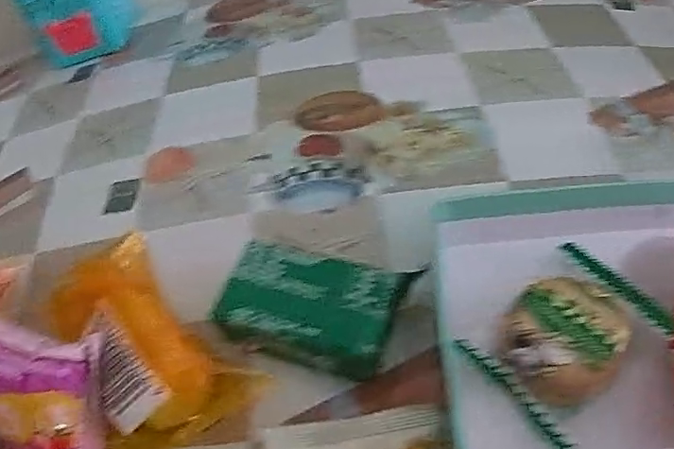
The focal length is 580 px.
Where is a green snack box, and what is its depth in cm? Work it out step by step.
Pixel: (298, 305)
Edge pixels: (228, 280), (390, 327)
Span in the image = √((390 − 228)² + (327 − 280)²) = 169 px
Actual span ≈ 7.0 cm
Depth = focal length × actual span ÷ span in the image = 580 × 7.0 ÷ 169 = 24.0 cm
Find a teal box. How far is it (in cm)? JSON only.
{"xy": [77, 2], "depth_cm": 35.4}
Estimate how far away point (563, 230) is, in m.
0.257
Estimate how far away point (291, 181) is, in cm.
30.1
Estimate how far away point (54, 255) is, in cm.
29.3
